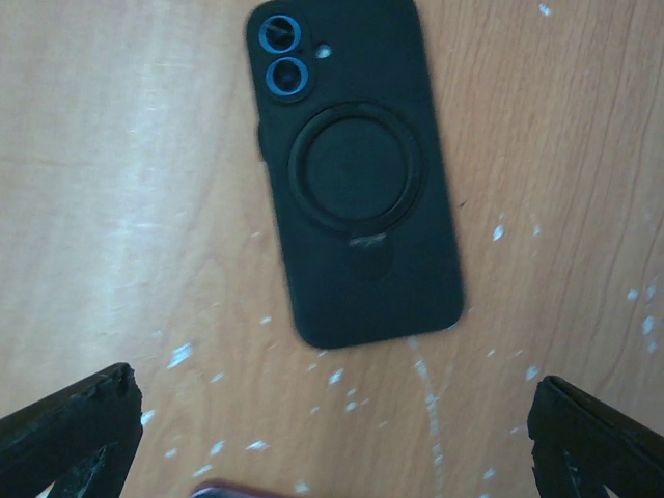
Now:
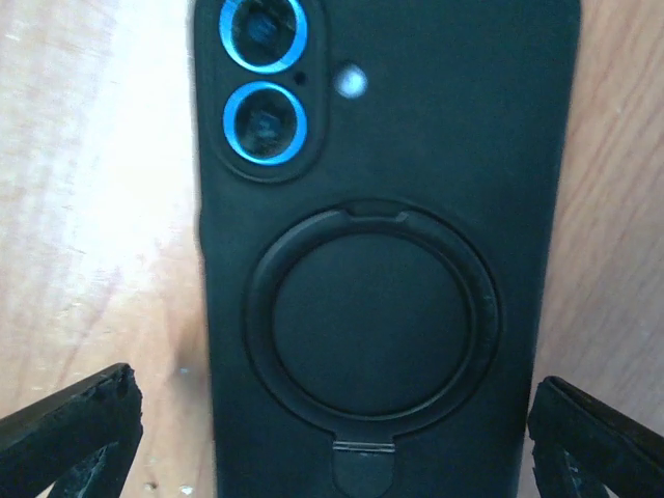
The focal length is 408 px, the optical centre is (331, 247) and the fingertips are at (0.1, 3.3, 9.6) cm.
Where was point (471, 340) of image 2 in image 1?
[408, 164]
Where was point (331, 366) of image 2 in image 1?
[341, 194]
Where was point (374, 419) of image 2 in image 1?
[370, 221]
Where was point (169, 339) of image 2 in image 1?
[245, 215]
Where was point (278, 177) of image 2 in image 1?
[297, 99]
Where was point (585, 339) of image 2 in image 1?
[473, 168]
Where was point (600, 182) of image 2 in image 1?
[453, 84]
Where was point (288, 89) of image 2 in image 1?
[296, 57]
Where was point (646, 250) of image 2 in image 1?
[487, 115]
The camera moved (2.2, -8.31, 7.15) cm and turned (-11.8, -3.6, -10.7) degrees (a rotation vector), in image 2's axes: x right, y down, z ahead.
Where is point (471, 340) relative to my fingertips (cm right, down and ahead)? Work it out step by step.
Same point in image 1: (408, 164)
Lens distortion: small
Corrected for the turn = (408, 164) rotated by (11.8, 3.6, 10.7) degrees = (464, 90)
Shift in y = 90 - 340 = -250 px
Pixels from centre = 90 - 247 = -157 px
Depth = (focal length * move down - pixels from centre * move ahead) / shift = (408 * (-8.31) - (-157) * 7.15) / (-250) = (-3390.48 - (-1122.55)) / (-250) = -2267.93 / (-250) = 9.1 cm
Right of the camera = (x - centre x) * depth / focal length = (471 - 331) * 9.1 / 408 = 3.1 cm
Down from the camera = (y - centre y) * depth / focal length = (340 - 247) * 9.1 / 408 = 2.1 cm
Offset = (right, down, depth) - fingertips = (3.1, 2.1, 9.1) - (0.1, 3.3, 9.6) = (3.0, -1.2, -0.5) cm
Between the fingers? maybe
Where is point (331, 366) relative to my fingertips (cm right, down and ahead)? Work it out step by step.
Same point in image 1: (341, 194)
Lens distortion: small
Corrected for the turn = (341, 194) rotated by (11.8, 3.6, 10.7) degrees = (386, 110)
Shift in y = 110 - 366 = -256 px
Pixels from centre = 110 - 247 = -137 px
Depth = (focal length * move down - pixels from centre * move ahead) / shift = (408 * (-8.31) - (-137) * 7.15) / (-256) = (-3390.48 - (-979.55)) / (-256) = -2410.93 / (-256) = 9.4 cm
Right of the camera = (x - centre x) * depth / focal length = (331 - 331) * 9.4 / 408 = 0.0 cm
Down from the camera = (y - centre y) * depth / focal length = (366 - 247) * 9.4 / 408 = 2.7 cm
Offset = (right, down, depth) - fingertips = (0.0, 2.7, 9.4) - (0.1, 3.3, 9.6) = (-0.1, -0.6, -0.2) cm
Between the fingers? yes
